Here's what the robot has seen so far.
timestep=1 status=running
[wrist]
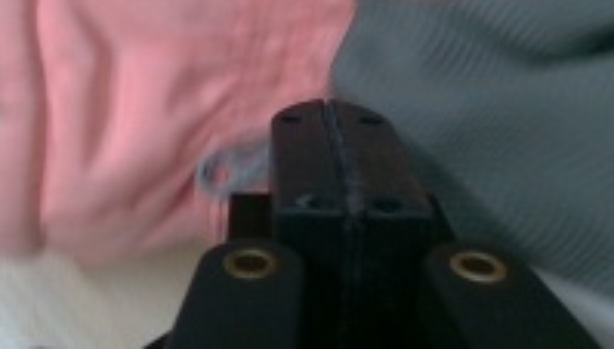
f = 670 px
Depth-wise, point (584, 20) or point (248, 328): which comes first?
Point (248, 328).
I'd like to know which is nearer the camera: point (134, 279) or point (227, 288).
Point (227, 288).
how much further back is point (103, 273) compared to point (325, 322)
65 mm.
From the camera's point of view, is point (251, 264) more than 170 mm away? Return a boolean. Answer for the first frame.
False
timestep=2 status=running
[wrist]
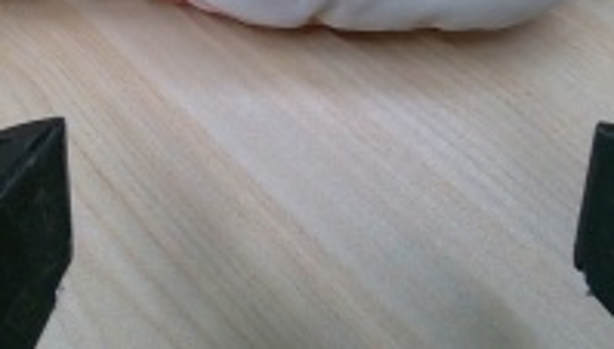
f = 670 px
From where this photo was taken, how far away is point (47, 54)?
160 mm.
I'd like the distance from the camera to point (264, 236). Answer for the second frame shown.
138 mm.
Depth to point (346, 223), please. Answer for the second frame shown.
139 mm.
